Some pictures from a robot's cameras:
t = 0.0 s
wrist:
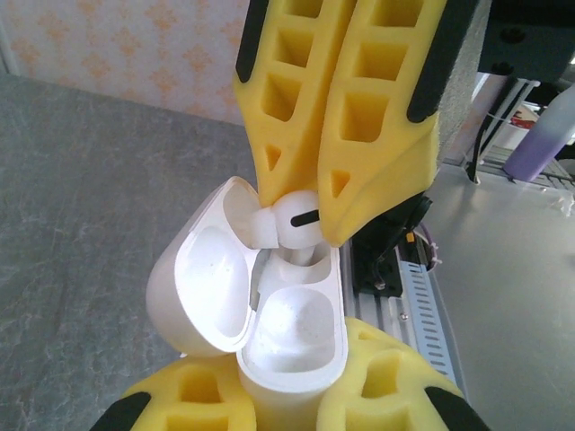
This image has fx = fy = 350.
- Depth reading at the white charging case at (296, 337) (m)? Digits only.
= 0.075
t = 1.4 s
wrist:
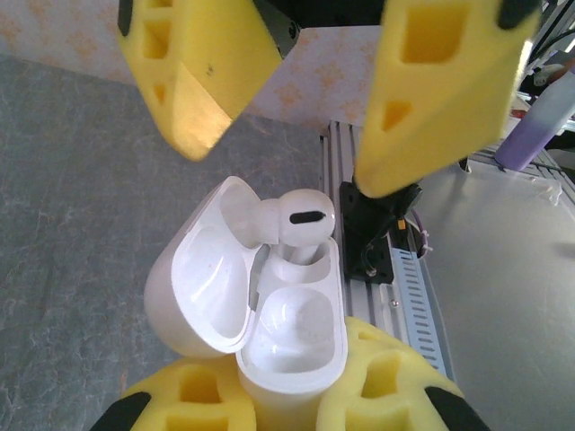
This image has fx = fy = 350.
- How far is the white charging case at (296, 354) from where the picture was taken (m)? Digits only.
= 0.072
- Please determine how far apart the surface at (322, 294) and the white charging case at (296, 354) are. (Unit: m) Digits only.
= 0.016
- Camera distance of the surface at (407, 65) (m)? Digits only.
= 0.065
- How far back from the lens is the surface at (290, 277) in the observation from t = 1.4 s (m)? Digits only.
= 0.088
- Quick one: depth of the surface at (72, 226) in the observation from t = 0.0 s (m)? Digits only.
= 0.464
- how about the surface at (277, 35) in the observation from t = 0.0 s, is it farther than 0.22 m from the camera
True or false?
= False.
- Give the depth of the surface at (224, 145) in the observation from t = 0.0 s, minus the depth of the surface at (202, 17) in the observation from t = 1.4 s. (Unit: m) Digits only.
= 0.572
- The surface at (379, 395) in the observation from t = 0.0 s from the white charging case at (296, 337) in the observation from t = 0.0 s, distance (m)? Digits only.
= 0.020
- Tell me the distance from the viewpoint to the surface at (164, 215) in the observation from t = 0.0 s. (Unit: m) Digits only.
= 0.511
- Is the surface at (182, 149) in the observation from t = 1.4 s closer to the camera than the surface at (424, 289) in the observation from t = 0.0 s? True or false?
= True.
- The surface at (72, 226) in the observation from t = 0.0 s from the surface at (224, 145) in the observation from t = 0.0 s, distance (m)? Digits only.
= 0.302
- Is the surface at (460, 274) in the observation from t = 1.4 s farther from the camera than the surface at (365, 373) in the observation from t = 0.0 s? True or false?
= True.
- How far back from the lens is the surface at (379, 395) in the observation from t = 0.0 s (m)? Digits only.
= 0.071
